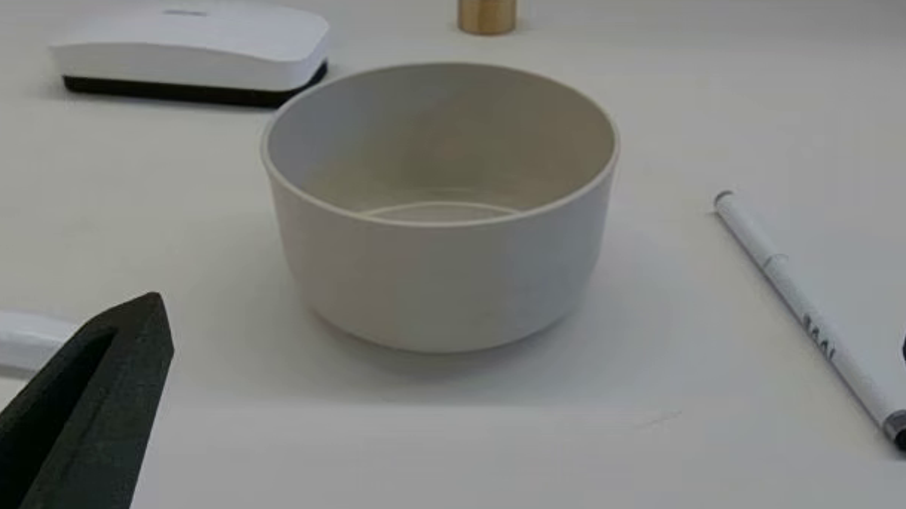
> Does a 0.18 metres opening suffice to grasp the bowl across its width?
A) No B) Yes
B) Yes
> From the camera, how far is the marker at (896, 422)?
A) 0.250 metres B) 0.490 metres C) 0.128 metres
A) 0.250 metres
